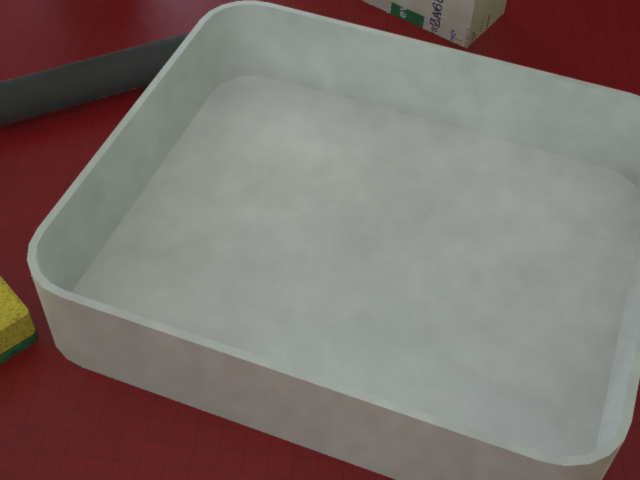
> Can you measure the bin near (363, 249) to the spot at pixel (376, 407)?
0.138 m.
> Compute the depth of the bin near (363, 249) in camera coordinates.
0.500 m.
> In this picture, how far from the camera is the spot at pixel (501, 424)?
0.433 m.
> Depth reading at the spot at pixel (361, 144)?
0.554 m.
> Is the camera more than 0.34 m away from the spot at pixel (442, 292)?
Yes.
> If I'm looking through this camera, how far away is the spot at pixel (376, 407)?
0.378 m.
